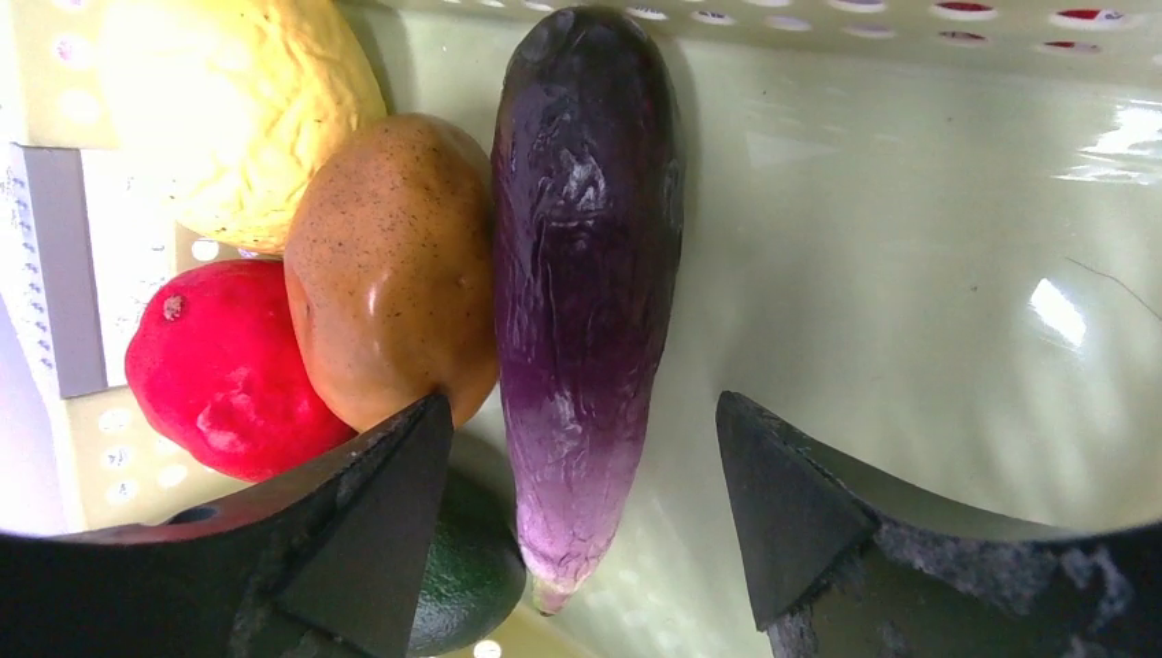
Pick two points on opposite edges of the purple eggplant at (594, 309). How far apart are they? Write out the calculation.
True size ≈ 3.7 cm
Edge pixels: (496, 311), (670, 308)
Size in the image = √((670 - 496)² + (311 - 308)²) = 174 px
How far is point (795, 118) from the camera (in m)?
0.130
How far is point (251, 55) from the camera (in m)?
0.142
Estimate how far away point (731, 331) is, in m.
0.148
